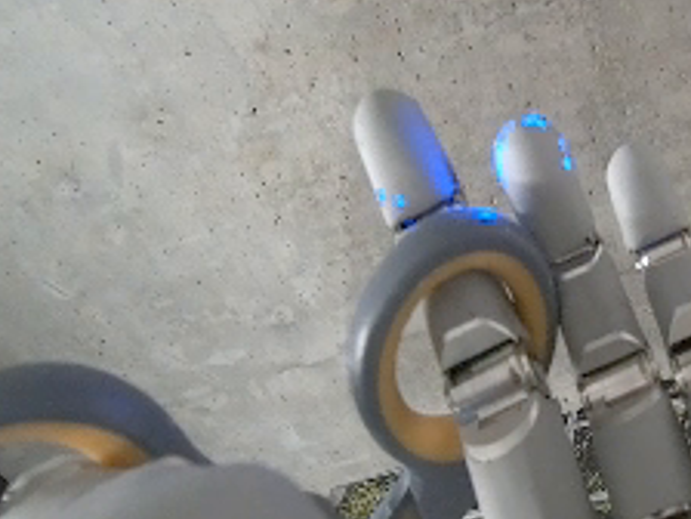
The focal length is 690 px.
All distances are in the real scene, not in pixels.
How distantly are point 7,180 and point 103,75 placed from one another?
9.19 inches

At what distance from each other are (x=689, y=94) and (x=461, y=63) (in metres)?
0.293

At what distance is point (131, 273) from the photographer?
1.220 meters

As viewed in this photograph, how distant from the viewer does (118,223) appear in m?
1.179

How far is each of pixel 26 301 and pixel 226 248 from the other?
35.2 cm

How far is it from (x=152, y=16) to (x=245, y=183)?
20.8cm

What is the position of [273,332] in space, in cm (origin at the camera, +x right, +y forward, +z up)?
(-10.3, 119.9, -11.0)

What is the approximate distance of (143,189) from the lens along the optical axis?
1.137 m

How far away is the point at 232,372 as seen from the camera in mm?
1265

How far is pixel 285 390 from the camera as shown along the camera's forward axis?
1256 millimetres

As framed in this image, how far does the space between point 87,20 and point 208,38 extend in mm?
146

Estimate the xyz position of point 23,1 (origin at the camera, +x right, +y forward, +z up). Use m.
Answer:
(-0.359, 1.057, 0.278)

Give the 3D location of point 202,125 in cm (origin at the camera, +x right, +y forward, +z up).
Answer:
(-17.0, 105.9, 15.8)

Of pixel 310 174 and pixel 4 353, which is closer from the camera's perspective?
pixel 310 174

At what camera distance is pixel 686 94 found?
81.8cm

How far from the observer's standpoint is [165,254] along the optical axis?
118.4 cm

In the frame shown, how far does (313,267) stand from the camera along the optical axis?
1117 mm

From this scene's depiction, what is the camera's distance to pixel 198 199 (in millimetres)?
1117

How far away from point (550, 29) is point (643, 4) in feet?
0.377
